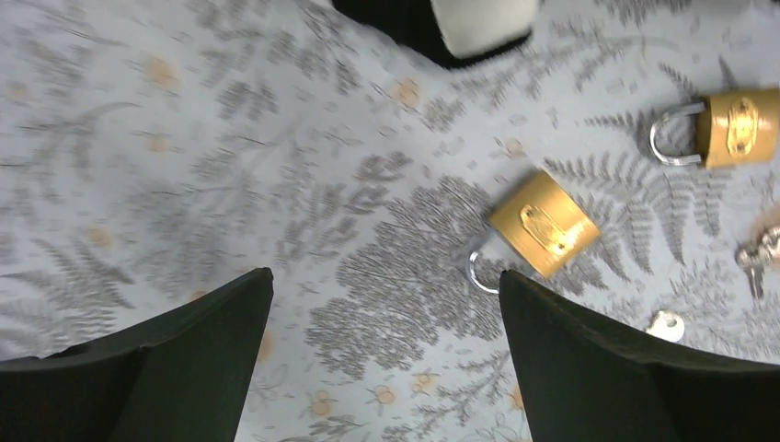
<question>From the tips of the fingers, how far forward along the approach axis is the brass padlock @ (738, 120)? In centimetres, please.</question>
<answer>8.1</answer>
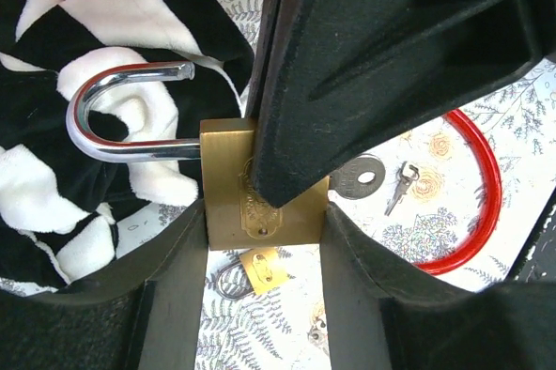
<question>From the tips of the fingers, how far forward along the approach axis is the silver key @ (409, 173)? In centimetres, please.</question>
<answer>14.8</answer>
